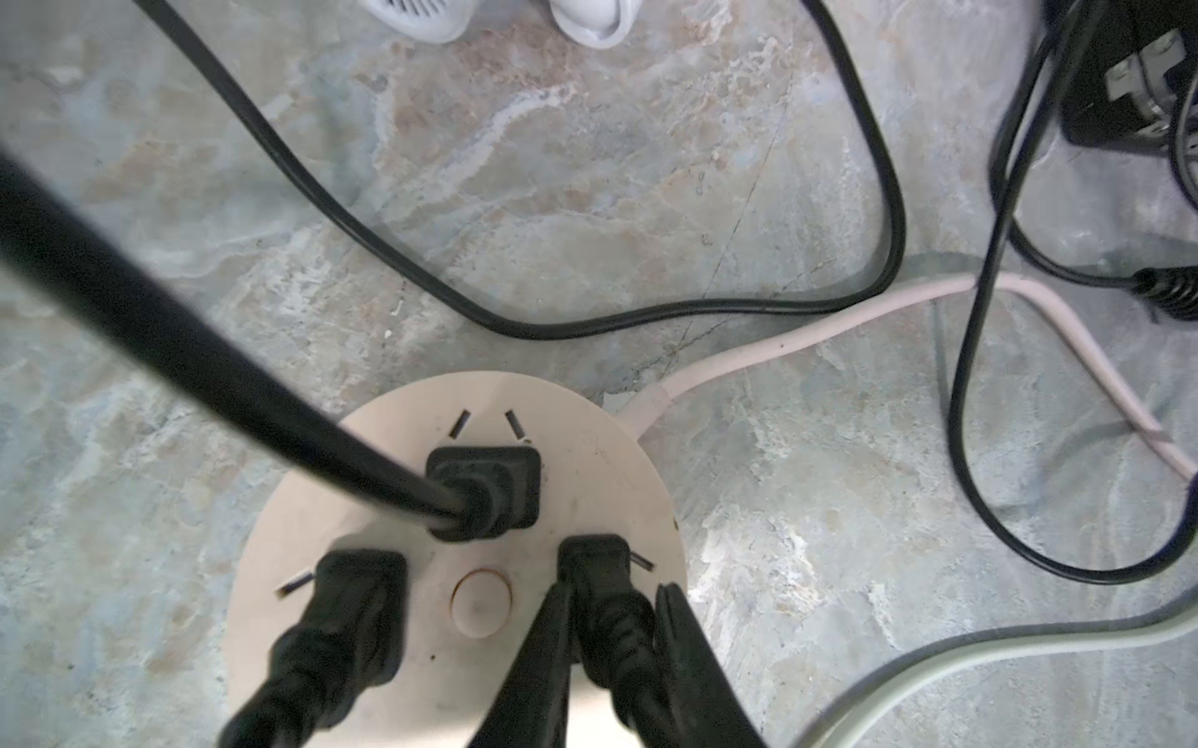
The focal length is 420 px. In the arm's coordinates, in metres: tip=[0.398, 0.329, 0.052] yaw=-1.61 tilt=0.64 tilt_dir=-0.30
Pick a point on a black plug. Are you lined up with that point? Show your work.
Black plug: at (593, 556)
Spot straight below the gripper: (611, 610)
Gap right in the picture ≈ -0.003 m
Gap up in the picture ≈ 0.009 m
Picture right, in the arm's axes = (cos(yaw), sin(yaw)) = (cos(-1.61), sin(-1.61)) = (-0.039, -0.999)
Picture up, in the arm's axes = (-sin(yaw), cos(yaw)) = (0.999, -0.039)
Move = gap right × picture right + gap up × picture up = -0.003 × (-0.039, -0.999) + 0.009 × (0.999, -0.039) = (0.009, 0.003) m
Goal = tip + move = (0.398, 0.329) + (0.009, 0.003) = (0.407, 0.332) m
Distance to move = √(0.009² + 0.003²) = 0.009 m
Lined up (within 0.02 m)? 0.009 < 0.02, so yes
